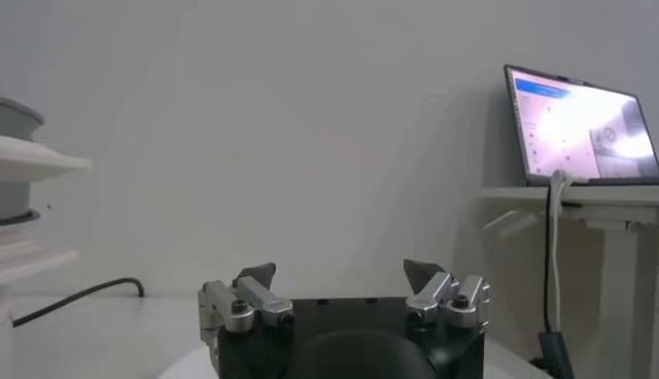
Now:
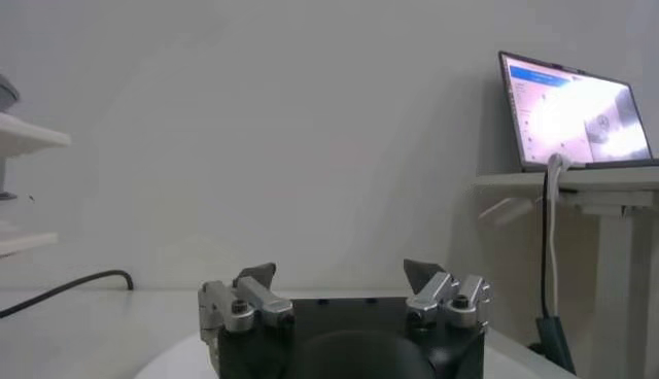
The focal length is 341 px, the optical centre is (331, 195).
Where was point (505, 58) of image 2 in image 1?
[510, 71]
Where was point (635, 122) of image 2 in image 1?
[643, 133]
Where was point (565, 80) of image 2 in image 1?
[571, 93]
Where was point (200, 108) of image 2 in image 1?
[210, 121]
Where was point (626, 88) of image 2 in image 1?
[633, 99]
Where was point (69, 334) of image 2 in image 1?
[84, 342]
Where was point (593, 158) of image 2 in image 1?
[599, 170]
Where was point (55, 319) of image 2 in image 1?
[70, 327]
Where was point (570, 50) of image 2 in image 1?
[577, 62]
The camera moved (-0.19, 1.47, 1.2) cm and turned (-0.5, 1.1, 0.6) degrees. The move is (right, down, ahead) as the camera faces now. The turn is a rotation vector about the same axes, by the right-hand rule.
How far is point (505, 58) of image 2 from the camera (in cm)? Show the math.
Match in image 1: (510, 71)
Lens distortion: small
Without the rotation = (510, 71) rotated by (0.5, -1.1, -0.6) degrees = (501, 67)
Disparity in y = 67 - 58 = 9 px, too small to triangulate
Depth by eye ~ 72.9 cm
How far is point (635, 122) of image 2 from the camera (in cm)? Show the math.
Match in image 1: (643, 133)
Lens distortion: small
Without the rotation = (643, 133) rotated by (0.5, -1.1, -0.6) degrees = (631, 128)
Disparity in y = 128 - 122 = 6 px, too small to triangulate
Depth by eye ~ 82.9 cm
